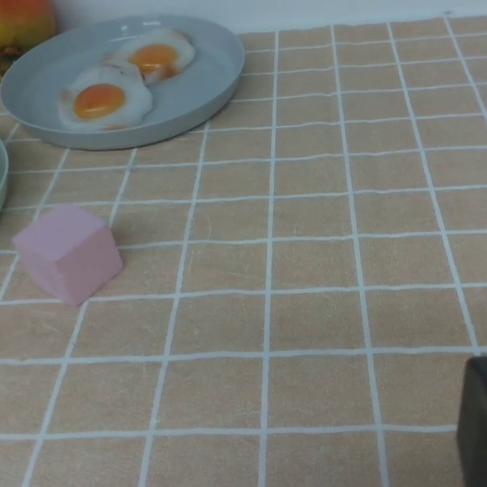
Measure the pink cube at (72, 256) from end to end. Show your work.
True size ≈ 4.8 cm
Endpoints: (43, 216), (98, 290)
Size in the image = √((98 − 43)² + (290 − 216)²) = 92 px
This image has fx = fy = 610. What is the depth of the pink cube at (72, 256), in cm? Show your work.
Depth = focal length × true size ÷ size in the image = 610 × 4.8 ÷ 92 = 31.8 cm
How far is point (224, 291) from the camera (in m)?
0.318
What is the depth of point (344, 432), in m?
0.254
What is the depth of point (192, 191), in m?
0.384
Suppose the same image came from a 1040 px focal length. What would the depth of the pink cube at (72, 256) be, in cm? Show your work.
Depth = focal length × true size ÷ size in the image = 1040 × 4.8 ÷ 92 = 54.3 cm
